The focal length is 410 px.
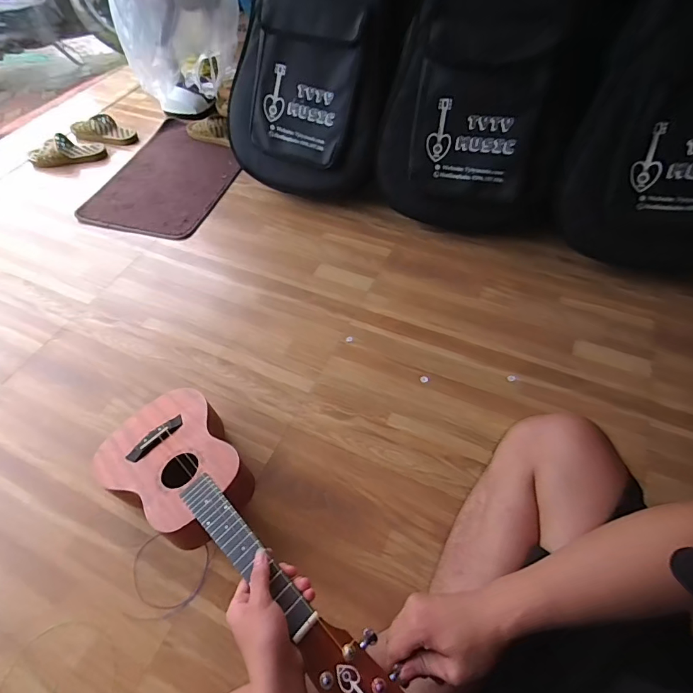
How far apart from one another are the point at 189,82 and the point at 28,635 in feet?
5.271

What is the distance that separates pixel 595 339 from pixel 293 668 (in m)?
0.805

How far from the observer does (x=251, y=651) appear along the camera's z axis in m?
0.389

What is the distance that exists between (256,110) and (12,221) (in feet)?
2.498

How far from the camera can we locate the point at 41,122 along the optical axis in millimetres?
1498

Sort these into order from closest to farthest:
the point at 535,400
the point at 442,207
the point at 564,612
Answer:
1. the point at 564,612
2. the point at 535,400
3. the point at 442,207

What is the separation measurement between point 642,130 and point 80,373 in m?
1.216

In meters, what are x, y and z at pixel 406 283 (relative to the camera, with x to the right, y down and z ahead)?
(0.136, -0.144, 0.975)

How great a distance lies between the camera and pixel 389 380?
0.830m

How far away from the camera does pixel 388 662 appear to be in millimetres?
419

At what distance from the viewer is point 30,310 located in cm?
95.3

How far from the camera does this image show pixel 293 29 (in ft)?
3.184

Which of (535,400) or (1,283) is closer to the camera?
(535,400)

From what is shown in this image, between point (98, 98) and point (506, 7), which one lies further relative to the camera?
point (98, 98)

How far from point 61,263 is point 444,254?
971mm

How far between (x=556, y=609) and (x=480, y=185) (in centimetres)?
85.3

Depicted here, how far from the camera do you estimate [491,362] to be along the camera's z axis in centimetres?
84.6

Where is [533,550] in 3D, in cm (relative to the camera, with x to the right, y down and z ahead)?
(21.0, 23.2, 46.4)

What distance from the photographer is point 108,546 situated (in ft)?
2.086

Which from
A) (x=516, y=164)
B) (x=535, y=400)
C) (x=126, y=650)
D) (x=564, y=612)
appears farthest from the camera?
(x=516, y=164)

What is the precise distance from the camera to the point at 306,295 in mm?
963

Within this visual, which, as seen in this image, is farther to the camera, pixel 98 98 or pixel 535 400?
pixel 98 98

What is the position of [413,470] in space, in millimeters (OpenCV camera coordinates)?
(115, 218, 714)
